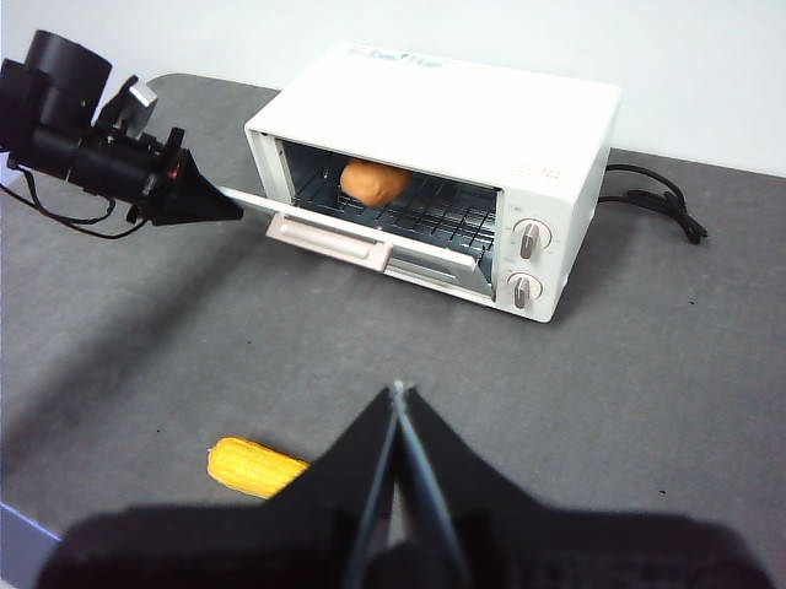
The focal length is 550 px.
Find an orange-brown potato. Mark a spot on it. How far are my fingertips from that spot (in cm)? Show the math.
Where the fingertips would meet: at (402, 399), depth ≈ 13.4 cm
Orange-brown potato: at (372, 183), depth ≈ 58.4 cm
Ahead = object depth - fingertip depth = 58.4 - 13.4 = 45.0 cm
Right of the fingertips ≈ -3.2 cm
Down from the fingertips ≈ -14.2 cm
Total distance = √(ahead² + right² + down²) = √(45.0² + (-3.2)² + (-14.2)²) = 47.3 cm
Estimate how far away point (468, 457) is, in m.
0.095
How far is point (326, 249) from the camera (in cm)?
64.2
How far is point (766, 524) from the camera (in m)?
0.492
